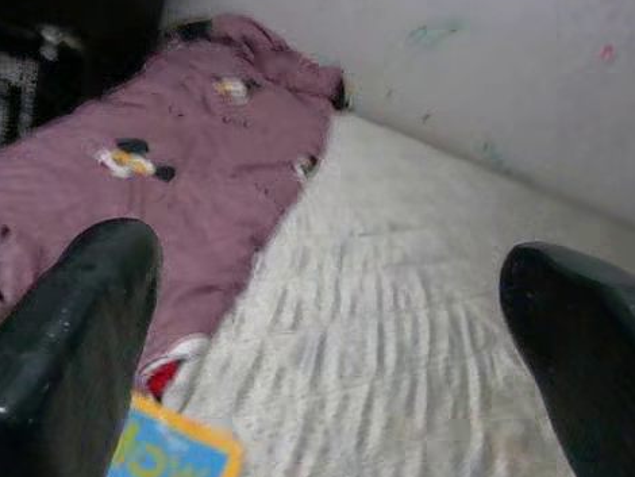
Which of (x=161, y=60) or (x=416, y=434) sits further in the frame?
(x=161, y=60)

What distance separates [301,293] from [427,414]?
0.744ft

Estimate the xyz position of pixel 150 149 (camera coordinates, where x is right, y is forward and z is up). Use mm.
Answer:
(-283, 921, 151)

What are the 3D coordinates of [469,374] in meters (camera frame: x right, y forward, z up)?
(0.206, 0.759, -0.185)

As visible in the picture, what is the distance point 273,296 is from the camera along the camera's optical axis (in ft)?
2.428

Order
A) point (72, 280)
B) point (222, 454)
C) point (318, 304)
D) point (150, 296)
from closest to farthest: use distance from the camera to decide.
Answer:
point (72, 280) → point (150, 296) → point (222, 454) → point (318, 304)

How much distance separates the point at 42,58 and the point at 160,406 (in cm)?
103.8

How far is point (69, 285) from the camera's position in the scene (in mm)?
71

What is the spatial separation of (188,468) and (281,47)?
1.210 m

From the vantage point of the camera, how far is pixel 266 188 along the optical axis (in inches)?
36.87

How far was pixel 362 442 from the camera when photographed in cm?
59.5

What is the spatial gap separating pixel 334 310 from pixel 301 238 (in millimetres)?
167

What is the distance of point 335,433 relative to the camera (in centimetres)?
59.3

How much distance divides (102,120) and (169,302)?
48.5 cm

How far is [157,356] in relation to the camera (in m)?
0.555

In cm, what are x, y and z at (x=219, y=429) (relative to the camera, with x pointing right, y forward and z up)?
(-9.7, 54.4, -18.7)

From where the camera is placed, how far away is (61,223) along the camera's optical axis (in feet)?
2.213

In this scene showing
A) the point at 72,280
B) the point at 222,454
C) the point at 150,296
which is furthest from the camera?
the point at 222,454

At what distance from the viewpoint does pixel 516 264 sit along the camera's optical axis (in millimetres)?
101

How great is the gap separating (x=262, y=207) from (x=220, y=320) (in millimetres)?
270

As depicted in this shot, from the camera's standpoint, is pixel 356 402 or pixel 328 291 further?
pixel 328 291

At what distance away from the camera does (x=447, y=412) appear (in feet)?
2.237

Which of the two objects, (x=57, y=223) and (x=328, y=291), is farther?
(x=328, y=291)
